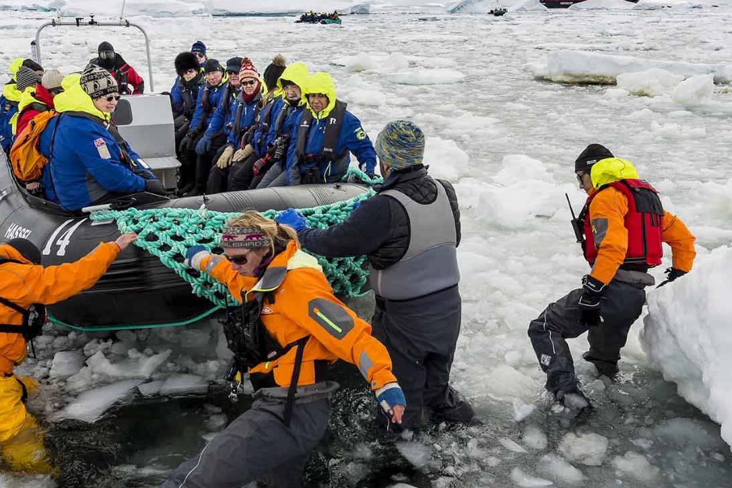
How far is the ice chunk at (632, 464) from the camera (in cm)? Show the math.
Edge pixels: (615, 457), (658, 474)
Real span ≈ 20.3 cm
Apparent span = √((658 - 615)² + (474 - 457)²) = 46 px
Focal length ≈ 700 px
Distance = focal length · real span / apparent span = 700 · 20.3 / 46 = 308.9 cm
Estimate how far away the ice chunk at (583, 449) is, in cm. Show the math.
Edge pixels: (557, 448), (608, 448)
Real span ≈ 23.1 cm
Apparent span = 608 - 557 = 51 px
Distance = focal length · real span / apparent span = 700 · 23.1 / 51 = 317.1 cm
